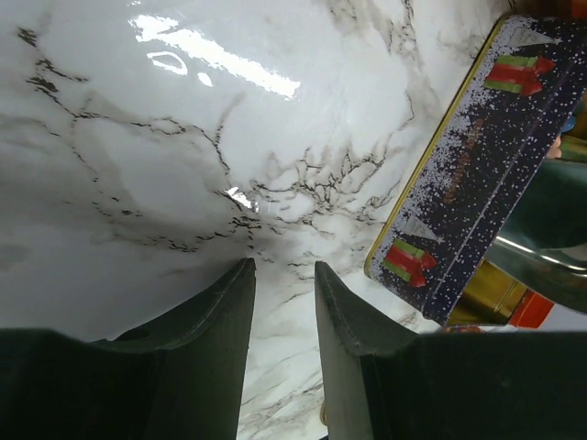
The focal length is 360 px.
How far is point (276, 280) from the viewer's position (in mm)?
169

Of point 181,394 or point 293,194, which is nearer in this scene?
point 181,394

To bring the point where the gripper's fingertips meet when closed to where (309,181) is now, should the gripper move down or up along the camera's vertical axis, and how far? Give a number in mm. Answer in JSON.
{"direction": "up", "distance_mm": 37}

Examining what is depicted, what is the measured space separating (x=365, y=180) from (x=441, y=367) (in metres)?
0.153

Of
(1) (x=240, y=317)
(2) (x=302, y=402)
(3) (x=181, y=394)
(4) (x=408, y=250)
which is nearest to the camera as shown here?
(3) (x=181, y=394)

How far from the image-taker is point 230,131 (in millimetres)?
120

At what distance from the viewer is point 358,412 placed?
6.1 cm

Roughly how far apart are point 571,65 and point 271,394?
0.229 metres

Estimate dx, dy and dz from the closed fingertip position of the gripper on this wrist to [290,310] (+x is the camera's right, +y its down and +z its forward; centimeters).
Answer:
(0.3, 2.6, 3.8)

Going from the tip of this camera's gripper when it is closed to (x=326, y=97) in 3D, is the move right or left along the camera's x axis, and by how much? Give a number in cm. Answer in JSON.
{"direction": "right", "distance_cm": 1.8}

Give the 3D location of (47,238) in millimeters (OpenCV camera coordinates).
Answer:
(-69, 4, 98)

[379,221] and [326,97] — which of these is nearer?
[326,97]

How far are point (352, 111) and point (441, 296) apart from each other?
0.323 feet

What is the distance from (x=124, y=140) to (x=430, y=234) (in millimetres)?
148

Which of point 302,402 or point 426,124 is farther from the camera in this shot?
point 302,402

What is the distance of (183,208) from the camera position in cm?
12.1

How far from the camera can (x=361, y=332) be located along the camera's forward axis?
76 mm

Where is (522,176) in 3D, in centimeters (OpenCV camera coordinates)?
(10.4, -2.2, 16.4)

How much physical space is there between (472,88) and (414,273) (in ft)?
0.337

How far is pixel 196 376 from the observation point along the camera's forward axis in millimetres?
72

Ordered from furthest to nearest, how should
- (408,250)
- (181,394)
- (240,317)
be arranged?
(408,250) > (240,317) > (181,394)

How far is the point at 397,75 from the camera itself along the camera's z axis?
0.528 ft

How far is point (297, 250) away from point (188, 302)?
78 millimetres

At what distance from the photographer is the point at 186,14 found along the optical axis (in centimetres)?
9.6

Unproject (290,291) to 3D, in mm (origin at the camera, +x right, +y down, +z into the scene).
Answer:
(-3, 34, 180)

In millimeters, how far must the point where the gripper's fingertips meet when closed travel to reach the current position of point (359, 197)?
61

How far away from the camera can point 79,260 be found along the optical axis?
0.349 ft
